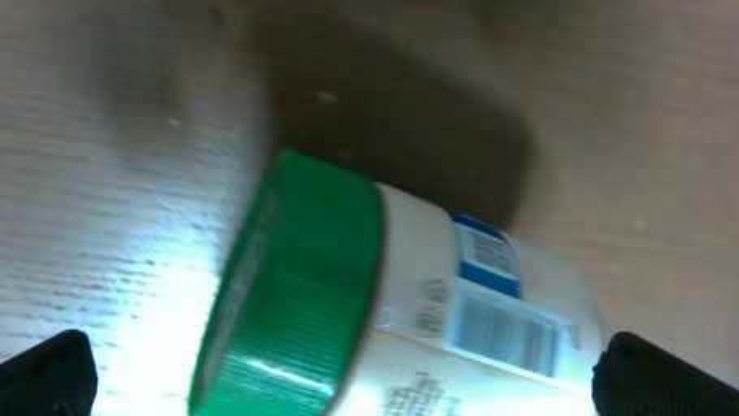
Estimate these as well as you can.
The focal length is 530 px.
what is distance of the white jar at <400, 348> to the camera 10.3 centimetres
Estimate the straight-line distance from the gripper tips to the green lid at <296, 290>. 1.6 centimetres
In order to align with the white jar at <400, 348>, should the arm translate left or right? Right
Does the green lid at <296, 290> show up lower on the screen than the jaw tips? No
